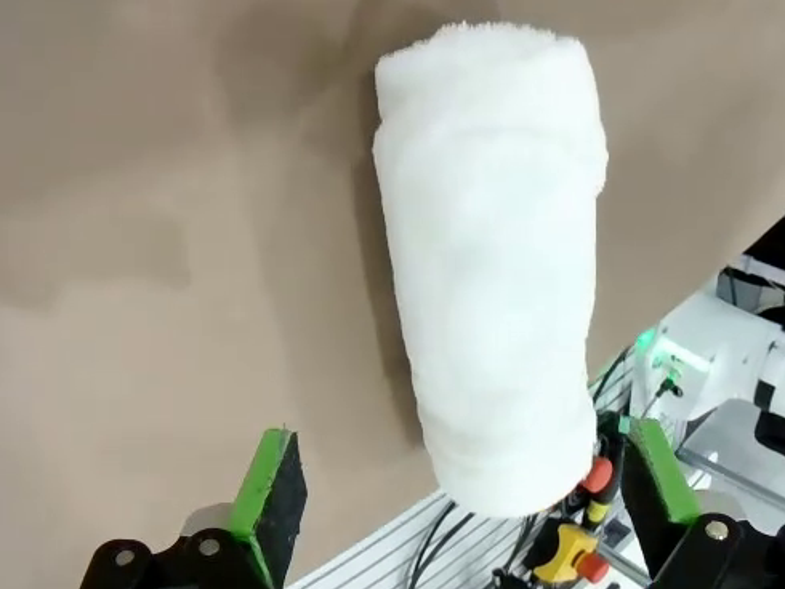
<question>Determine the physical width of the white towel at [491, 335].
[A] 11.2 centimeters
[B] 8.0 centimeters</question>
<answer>[B]</answer>
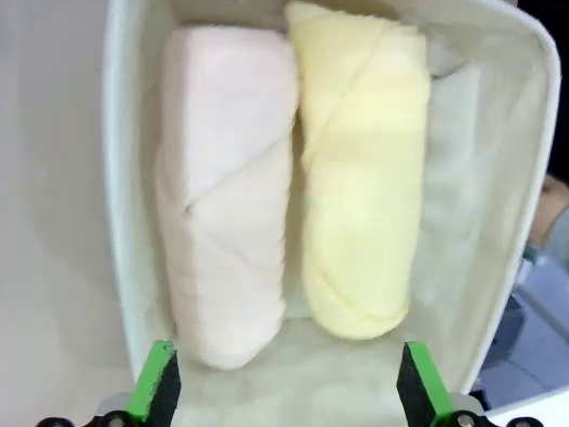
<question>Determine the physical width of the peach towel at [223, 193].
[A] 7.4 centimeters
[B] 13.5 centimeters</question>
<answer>[A]</answer>
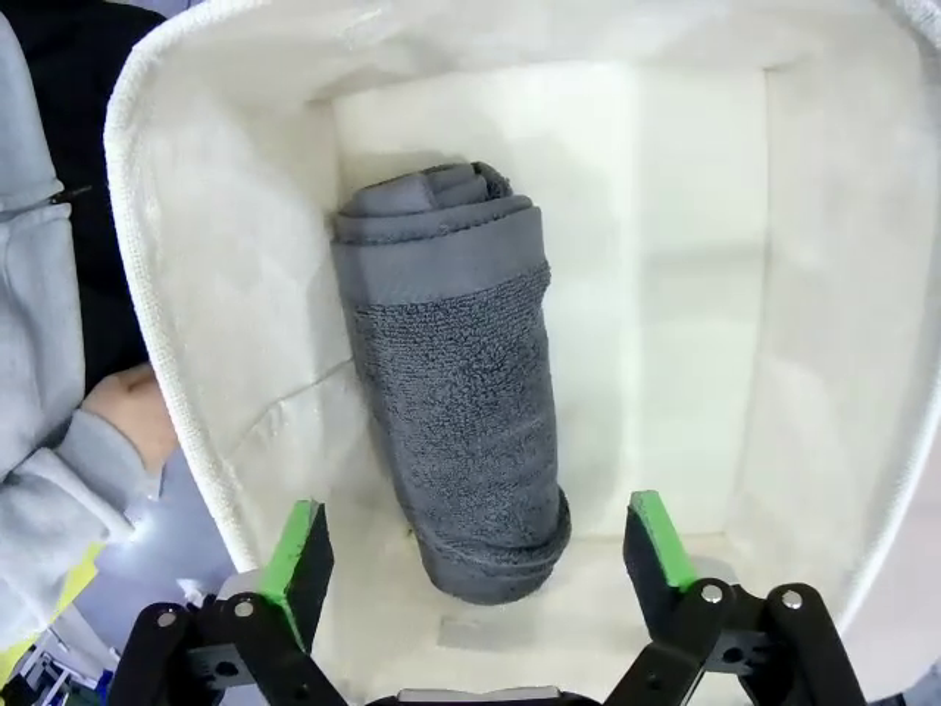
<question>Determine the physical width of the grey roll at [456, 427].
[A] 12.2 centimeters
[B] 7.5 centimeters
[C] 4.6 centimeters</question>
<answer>[B]</answer>
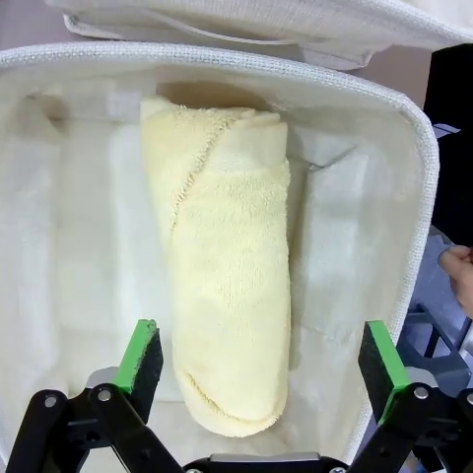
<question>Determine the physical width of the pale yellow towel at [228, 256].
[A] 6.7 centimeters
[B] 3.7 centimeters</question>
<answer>[A]</answer>
